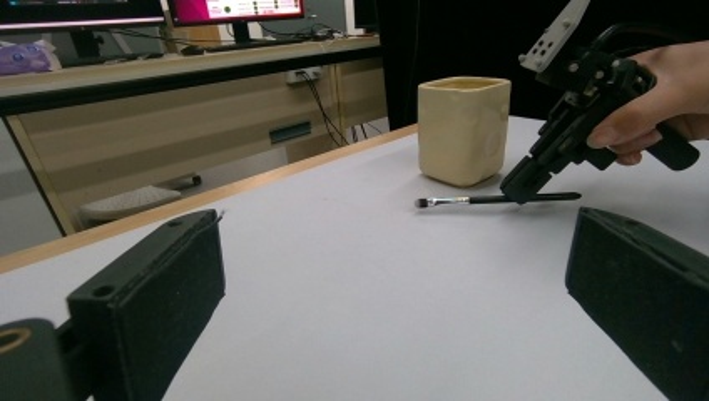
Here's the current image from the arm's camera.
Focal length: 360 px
sensor-to-spot at x=629, y=177 distance: 400 mm.
line length the spot at x=231, y=32 to the spot at x=239, y=203: 1699 mm.
the spot at x=239, y=203 range from camera: 429 mm.
the spot at x=330, y=309 camera distance: 252 mm.
